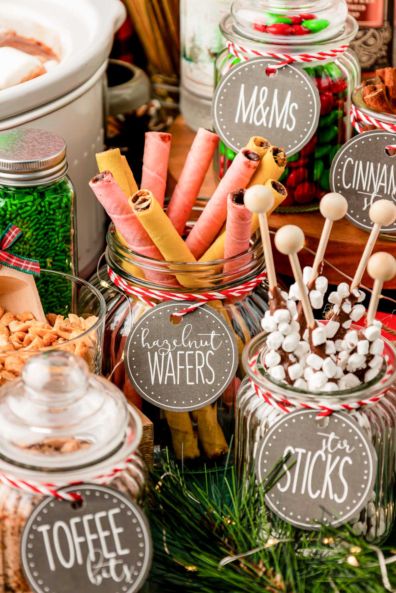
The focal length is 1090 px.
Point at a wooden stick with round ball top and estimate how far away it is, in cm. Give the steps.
Location: (261, 206)
Edges: (256, 185), (273, 293)
Size in pixels = √((273 − 256)² + (293 − 185)²) = 109 px
Actual size ≈ 5.8 cm
Distance from the camera = focal length × actual size ÷ size in pixels = 1090 × 5.8 ÷ 109 = 58.0 cm
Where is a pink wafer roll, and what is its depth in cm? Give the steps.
Location: (126, 219)
Edges: (97, 174), (167, 283)
Size in pixels = √((167 − 97)² + (283 − 174)²) = 130 px
Actual size ≈ 8.3 cm
Distance from the camera = focal length × actual size ÷ size in pixels = 1090 × 8.3 ÷ 130 = 69.6 cm
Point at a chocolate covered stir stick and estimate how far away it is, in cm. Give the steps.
Location: (291, 248)
Edges: (286, 225), (312, 330)
Size in pixels = √((312 − 286)² + (330 − 225)²) = 108 px
Actual size ≈ 5.8 cm
Distance from the camera = focal length × actual size ÷ size in pixels = 1090 × 5.8 ÷ 108 = 58.5 cm
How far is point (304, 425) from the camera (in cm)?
61.2
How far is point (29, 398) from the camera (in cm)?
55.1
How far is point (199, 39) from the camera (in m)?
0.957
